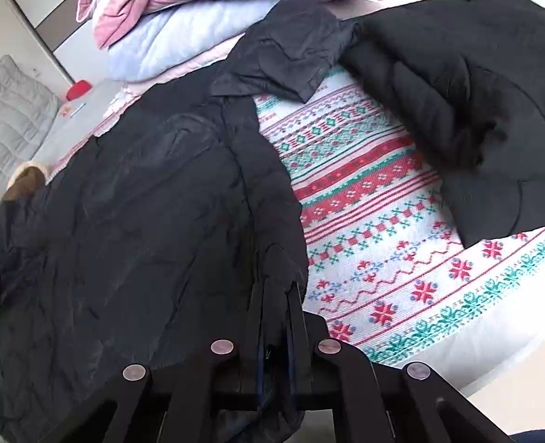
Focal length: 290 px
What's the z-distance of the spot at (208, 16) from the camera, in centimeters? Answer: 48.8
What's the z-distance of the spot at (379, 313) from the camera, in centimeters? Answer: 17.9
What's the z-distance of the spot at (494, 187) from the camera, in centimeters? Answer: 14.1
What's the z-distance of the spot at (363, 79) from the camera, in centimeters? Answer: 25.7
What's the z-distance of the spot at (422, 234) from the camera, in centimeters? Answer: 19.5
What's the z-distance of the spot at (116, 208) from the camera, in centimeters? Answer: 31.8
